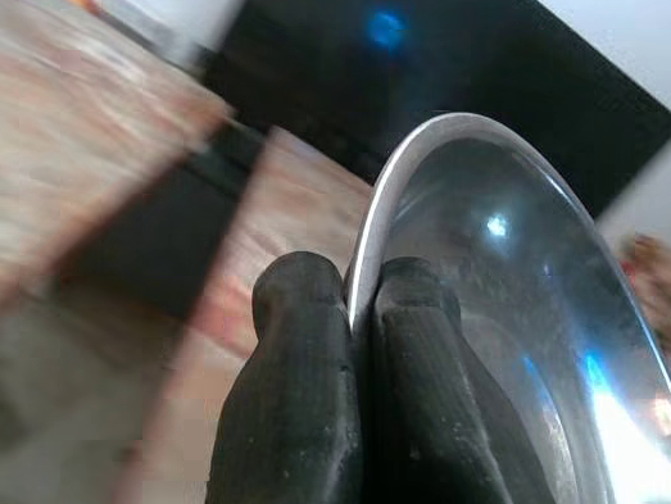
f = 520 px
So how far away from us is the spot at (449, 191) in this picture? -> approximately 16.8 centimeters
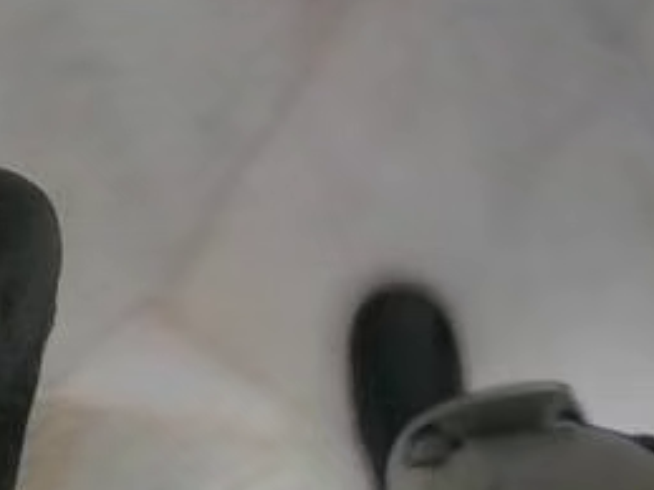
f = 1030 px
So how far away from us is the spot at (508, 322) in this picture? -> approximately 61.3 centimeters
